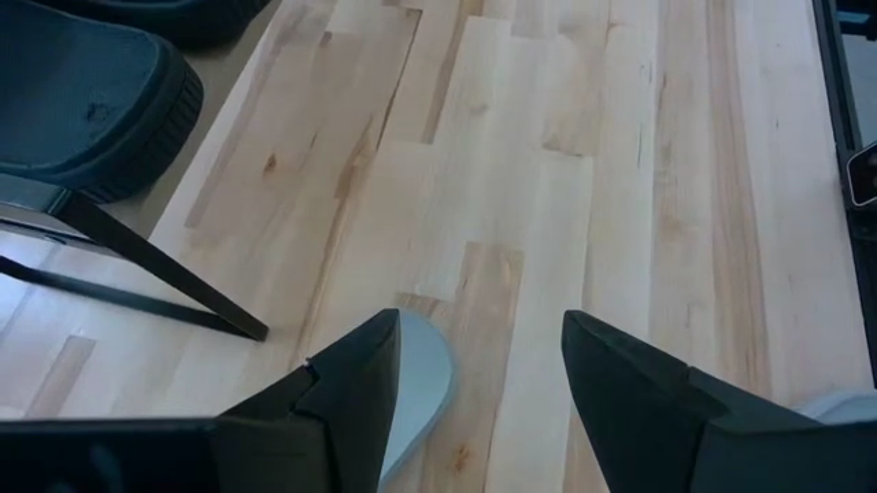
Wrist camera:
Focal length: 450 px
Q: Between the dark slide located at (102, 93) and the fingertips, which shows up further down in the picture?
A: the fingertips
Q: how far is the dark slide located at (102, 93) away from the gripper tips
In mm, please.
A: 157 mm
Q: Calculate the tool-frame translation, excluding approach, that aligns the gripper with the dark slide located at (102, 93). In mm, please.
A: 131 mm to the left / 55 mm up
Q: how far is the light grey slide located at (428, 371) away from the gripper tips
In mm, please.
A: 168 mm
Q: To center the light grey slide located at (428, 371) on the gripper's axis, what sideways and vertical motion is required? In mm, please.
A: 19 mm to the left / 105 mm down
